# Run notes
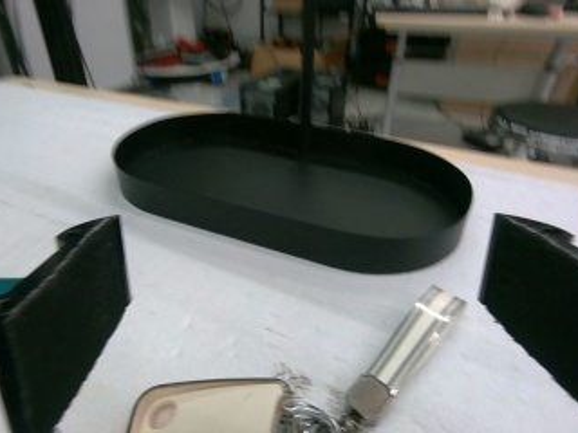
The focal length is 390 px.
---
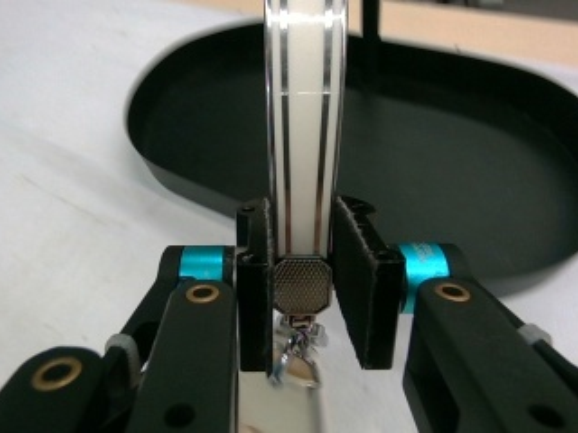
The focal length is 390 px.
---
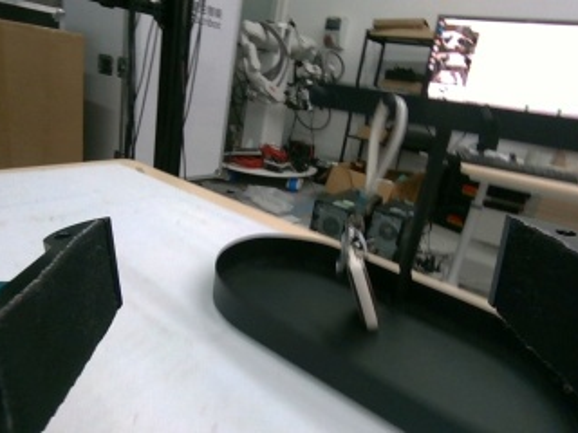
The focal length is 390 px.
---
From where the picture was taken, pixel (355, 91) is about 33.9 cm away.
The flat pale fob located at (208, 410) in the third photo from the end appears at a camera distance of 15.7 cm.
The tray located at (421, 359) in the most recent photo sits 31.4 cm from the camera.
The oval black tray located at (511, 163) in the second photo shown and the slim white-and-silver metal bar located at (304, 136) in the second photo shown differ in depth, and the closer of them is the slim white-and-silver metal bar.
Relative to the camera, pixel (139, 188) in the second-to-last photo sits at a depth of 26.6 cm.
